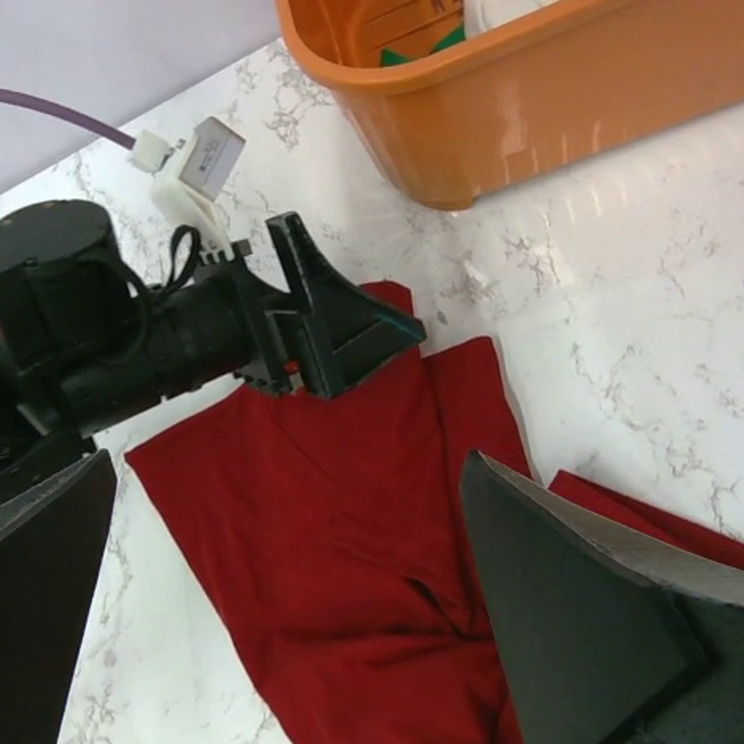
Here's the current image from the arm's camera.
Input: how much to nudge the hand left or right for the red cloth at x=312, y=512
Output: Right by 1.6 cm.
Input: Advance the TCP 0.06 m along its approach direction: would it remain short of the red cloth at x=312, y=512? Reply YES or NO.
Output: YES.
